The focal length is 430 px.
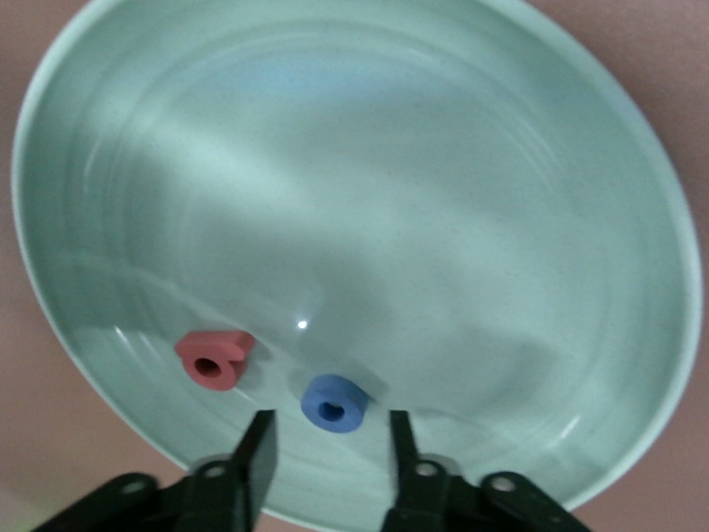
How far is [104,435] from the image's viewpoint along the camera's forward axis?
0.23 metres

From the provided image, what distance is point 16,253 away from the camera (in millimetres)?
174

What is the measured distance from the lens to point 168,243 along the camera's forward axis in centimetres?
14.8

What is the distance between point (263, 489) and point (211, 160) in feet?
0.34

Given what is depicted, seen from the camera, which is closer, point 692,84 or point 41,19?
point 692,84

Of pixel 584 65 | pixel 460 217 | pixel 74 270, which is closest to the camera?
pixel 584 65

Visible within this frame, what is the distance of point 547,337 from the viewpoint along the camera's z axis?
5.23 inches

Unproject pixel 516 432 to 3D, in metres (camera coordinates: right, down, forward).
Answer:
(0.055, 0.056, 0.149)

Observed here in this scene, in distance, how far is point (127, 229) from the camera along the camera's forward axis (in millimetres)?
144

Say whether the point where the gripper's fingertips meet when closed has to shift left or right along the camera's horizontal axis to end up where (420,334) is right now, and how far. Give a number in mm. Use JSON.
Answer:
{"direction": "right", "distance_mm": 31}

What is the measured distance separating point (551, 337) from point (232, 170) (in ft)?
0.36

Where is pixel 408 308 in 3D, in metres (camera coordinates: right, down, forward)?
(0.017, 0.012, 0.141)

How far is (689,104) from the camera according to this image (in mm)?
99

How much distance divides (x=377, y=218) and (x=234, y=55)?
0.06m

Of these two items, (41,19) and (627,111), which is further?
(41,19)

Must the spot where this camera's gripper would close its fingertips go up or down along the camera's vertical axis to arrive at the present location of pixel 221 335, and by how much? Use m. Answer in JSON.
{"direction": "up", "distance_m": 0.038}

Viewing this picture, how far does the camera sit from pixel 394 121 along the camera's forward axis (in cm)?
11.2

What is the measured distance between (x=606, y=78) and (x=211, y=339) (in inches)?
5.75

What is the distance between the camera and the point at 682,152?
10.4 cm

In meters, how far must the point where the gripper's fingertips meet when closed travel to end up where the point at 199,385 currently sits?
0.06

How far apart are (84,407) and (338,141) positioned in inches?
7.86

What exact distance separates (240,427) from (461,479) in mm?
102

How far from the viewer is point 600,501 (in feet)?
0.56

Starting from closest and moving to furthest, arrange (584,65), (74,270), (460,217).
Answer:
(584,65) < (460,217) < (74,270)

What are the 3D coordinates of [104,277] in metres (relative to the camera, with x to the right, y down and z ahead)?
(-0.089, 0.002, 0.150)

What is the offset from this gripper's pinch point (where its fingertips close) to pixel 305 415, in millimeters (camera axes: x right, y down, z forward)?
(-10, -6, 4)

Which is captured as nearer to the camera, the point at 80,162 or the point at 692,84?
the point at 692,84
